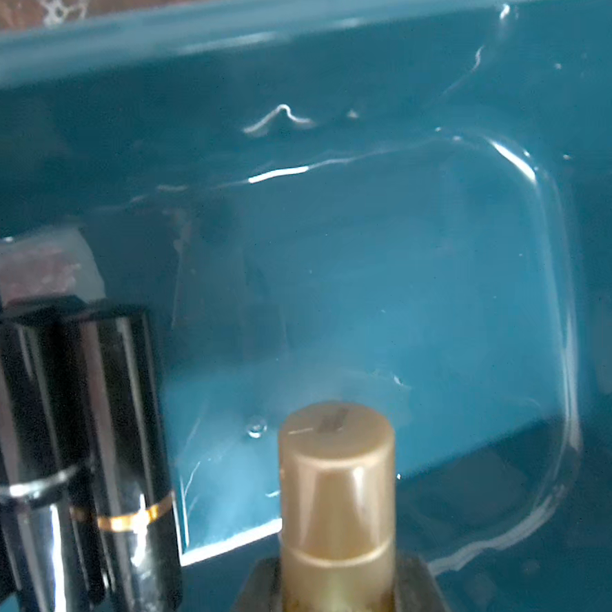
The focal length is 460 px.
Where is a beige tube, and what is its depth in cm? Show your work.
Location: (335, 439)
Endpoints: (282, 568), (394, 567)
Apparent span = sqrt((394 - 282)**2 + (568 - 567)**2) = 112 px
Real span ~ 1.8 cm
Distance from the camera = focal length * real span / apparent span = 460 * 1.8 / 112 = 7.4 cm
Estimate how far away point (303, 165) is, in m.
0.129
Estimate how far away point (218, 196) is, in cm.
12.5
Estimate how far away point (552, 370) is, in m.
0.164
